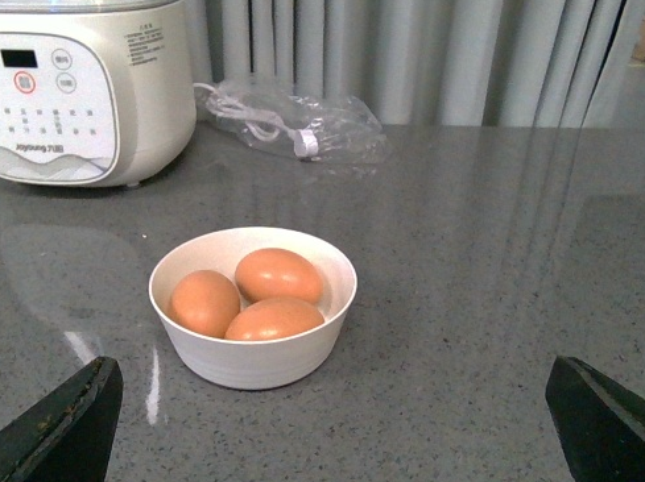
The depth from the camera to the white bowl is 26.8 centimeters.
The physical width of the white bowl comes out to 10.7 centimeters.
